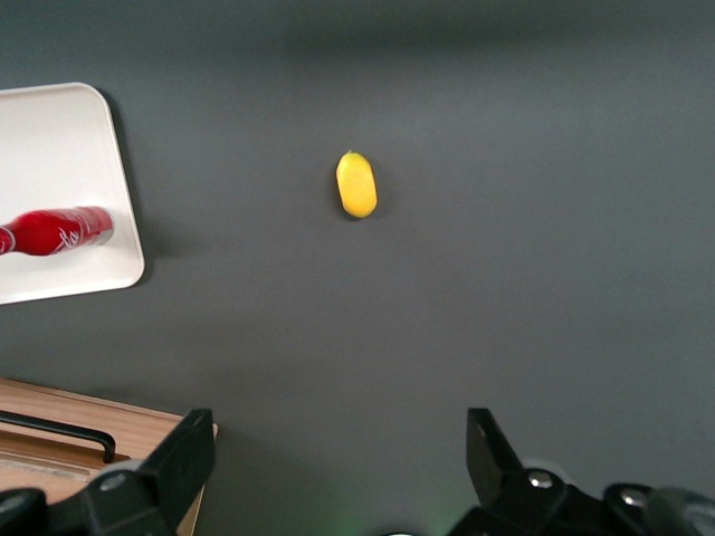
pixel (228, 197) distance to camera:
22.5 in
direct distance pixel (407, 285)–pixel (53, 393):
20.4 in
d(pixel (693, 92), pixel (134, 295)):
32.4 in
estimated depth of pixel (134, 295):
23.1 in
